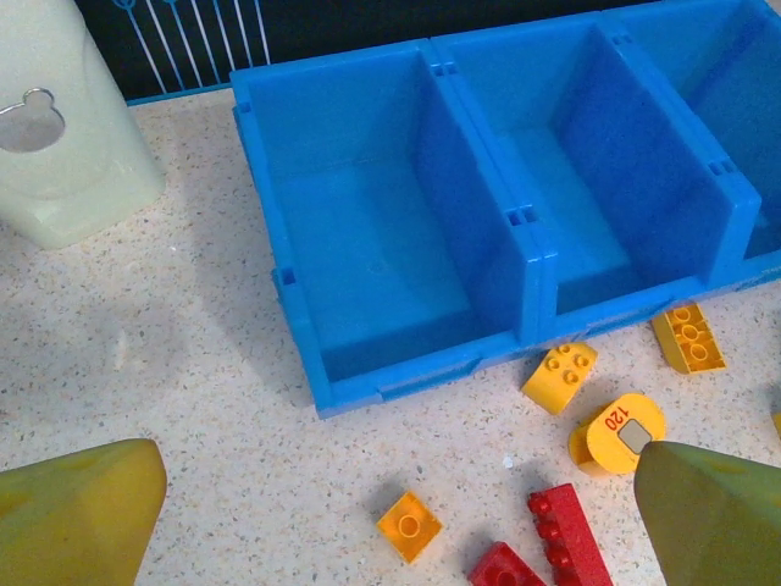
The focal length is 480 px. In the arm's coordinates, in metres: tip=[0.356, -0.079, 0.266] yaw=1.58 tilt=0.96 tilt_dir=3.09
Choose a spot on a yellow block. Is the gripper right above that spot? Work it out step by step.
Yellow block: pixel (685, 335)
Going straight down, the gripper lands at: (367, 518)
Offset right in the picture ~ 0.249 m
Offset up in the picture ~ 0.132 m
Picture right, in the arm's axes = (cos(yaw), sin(yaw)) = (cos(1.58), sin(1.58)) = (-0.009, 1.000)
Picture up, in the arm's axes = (-sin(yaw), cos(yaw)) = (-1.000, -0.009)
Move = offset right * picture right + offset up * picture up = 0.249 * (-0.009, 1.000) + 0.132 * (-1.000, -0.009) = (-0.134, 0.248) m
Goal = tip + move = (0.356, -0.079) + (-0.134, 0.248) = (0.222, 0.169) m
Distance to move = sqrt((-0.134)**2 + 0.248**2) = 0.282 m
Lined up (within 0.02 m)? 0.282 >= 0.02, so no
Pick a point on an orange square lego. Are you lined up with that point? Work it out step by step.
Orange square lego: pixel (408, 525)
Going straight down, the gripper lands at: (367, 518)
Offset right in the picture ~ 0.026 m
Offset up in the picture ~ -0.005 m
Picture right, in the arm's axes = (cos(yaw), sin(yaw)) = (cos(1.58), sin(1.58)) = (-0.009, 1.000)
Picture up, in the arm's axes = (-sin(yaw), cos(yaw)) = (-1.000, -0.009)
Move = offset right * picture right + offset up * picture up = 0.026 * (-0.009, 1.000) + (-0.005) * (-1.000, -0.009) = (0.005, 0.026) m
Goal = tip + move = (0.356, -0.079) + (0.005, 0.026) = (0.361, -0.053) m
Distance to move = sqrt(0.005**2 + 0.026**2) = 0.026 m
Lined up (within 0.02 m)? 0.026 >= 0.02, so no
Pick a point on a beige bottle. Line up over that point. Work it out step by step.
Beige bottle: pixel (79, 170)
Going straight down, the gripper lands at: (367, 518)
Offset right in the picture ~ -0.218 m
Offset up in the picture ~ 0.224 m
Picture right, in the arm's axes = (cos(yaw), sin(yaw)) = (cos(1.58), sin(1.58)) = (-0.009, 1.000)
Picture up, in the arm's axes = (-sin(yaw), cos(yaw)) = (-1.000, -0.009)
Move = offset right * picture right + offset up * picture up = -0.218 * (-0.009, 1.000) + 0.224 * (-1.000, -0.009) = (-0.222, -0.220) m
Goal = tip + move = (0.356, -0.079) + (-0.222, -0.220) = (0.134, -0.299) m
Distance to move = sqrt((-0.222)**2 + (-0.220)**2) = 0.313 m
Lined up before the move (within 0.02 m)? 0.313 >= 0.02, so no
